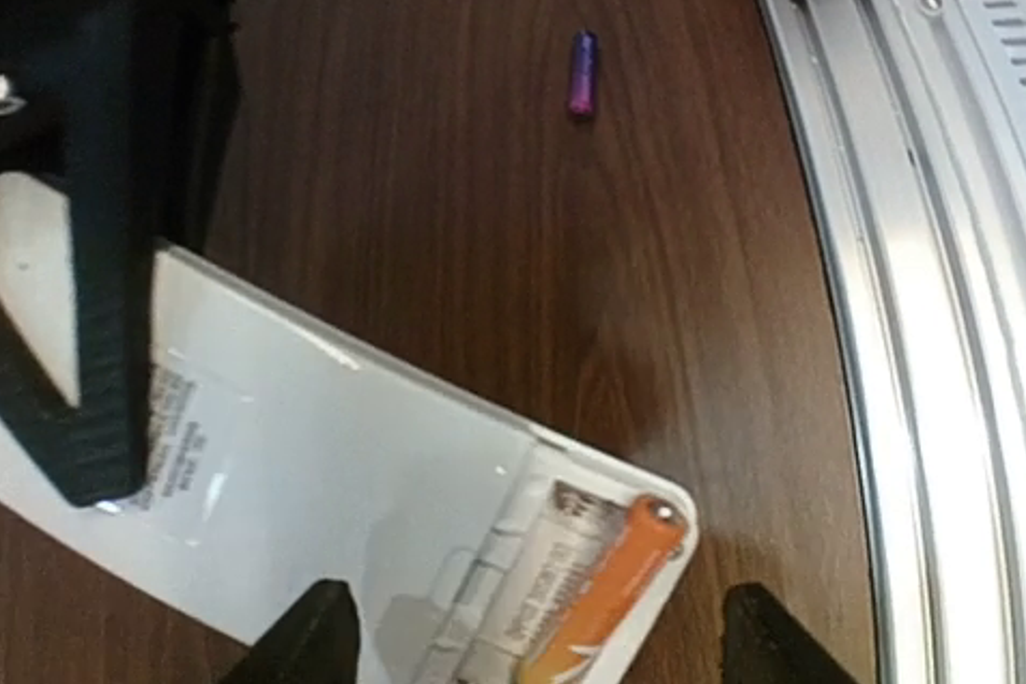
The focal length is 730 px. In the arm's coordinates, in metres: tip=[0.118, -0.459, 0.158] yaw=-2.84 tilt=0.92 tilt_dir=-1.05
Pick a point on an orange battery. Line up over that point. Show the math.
Orange battery: pixel (603, 594)
Where the gripper would land: (566, 616)
Gap right in the image: about 0.006 m
Gap up in the image: about 0.003 m
Image right, in the arm's axes = (cos(yaw), sin(yaw)) = (cos(-2.84), sin(-2.84)) = (-0.955, -0.297)
Image up, in the arm's axes = (-sin(yaw), cos(yaw)) = (0.297, -0.955)
Move = gap right * image right + gap up * image up = 0.006 * (-0.955, -0.297) + 0.003 * (0.297, -0.955) = (-0.005, -0.005) m
New position = tip + move = (0.118, -0.459) + (-0.005, -0.005) = (0.113, -0.464) m
Length of the move = sqrt((-0.005)^2 + (-0.005)^2) = 0.007 m
Lined up already (within 0.02 m)? 0.007 < 0.02, so yes
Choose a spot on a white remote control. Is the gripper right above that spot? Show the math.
White remote control: pixel (319, 450)
Where the gripper would land: (566, 616)
Gap right in the image: about -0.032 m
Gap up in the image: about 0.025 m
Image right, in the arm's axes = (cos(yaw), sin(yaw)) = (cos(-2.84), sin(-2.84)) = (-0.955, -0.297)
Image up, in the arm's axes = (-sin(yaw), cos(yaw)) = (0.297, -0.955)
Move = gap right * image right + gap up * image up = -0.032 * (-0.955, -0.297) + 0.025 * (0.297, -0.955) = (0.038, -0.014) m
New position = tip + move = (0.118, -0.459) + (0.038, -0.014) = (0.156, -0.473) m
Length of the move = sqrt(0.038^2 + (-0.014)^2) = 0.040 m
Lined up (within 0.02 m)? 0.040 >= 0.02, so no
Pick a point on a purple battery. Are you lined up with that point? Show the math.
Purple battery: pixel (581, 74)
Where the gripper would land: (566, 616)
Gap right in the image: about -0.019 m (measured in the arm's xy plane; from this camera angle, the point appears right of the landing spot)
Gap up in the image: about 0.210 m
Image right, in the arm's axes = (cos(yaw), sin(yaw)) = (cos(-2.84), sin(-2.84)) = (-0.955, -0.297)
Image up, in the arm's axes = (-sin(yaw), cos(yaw)) = (0.297, -0.955)
Move = gap right * image right + gap up * image up = -0.019 * (-0.955, -0.297) + 0.210 * (0.297, -0.955) = (0.081, -0.195) m
New position = tip + move = (0.118, -0.459) + (0.081, -0.195) = (0.199, -0.654) m
Length of the move = sqrt(0.081^2 + (-0.195)^2) = 0.211 m
Lined up (within 0.02 m)? 0.211 >= 0.02, so no
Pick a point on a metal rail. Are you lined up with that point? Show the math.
Metal rail: pixel (900, 267)
Where the gripper would land: (566, 616)
Gap right in the image: about 0.096 m
Gap up in the image: about 0.109 m
Image right, in the arm's axes = (cos(yaw), sin(yaw)) = (cos(-2.84), sin(-2.84)) = (-0.955, -0.297)
Image up, in the arm's axes = (-sin(yaw), cos(yaw)) = (0.297, -0.955)
Move = gap right * image right + gap up * image up = 0.096 * (-0.955, -0.297) + 0.109 * (0.297, -0.955) = (-0.059, -0.133) m
New position = tip + move = (0.118, -0.459) + (-0.059, -0.133) = (0.059, -0.592) m
Length of the move = sqrt((-0.059)^2 + (-0.133)^2) = 0.145 m
Lined up (within 0.02 m)? 0.145 >= 0.02, so no
